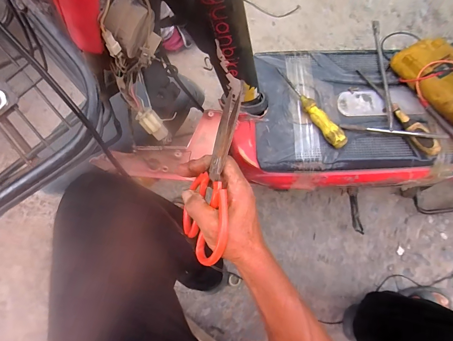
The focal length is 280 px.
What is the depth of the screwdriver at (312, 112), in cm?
53.0
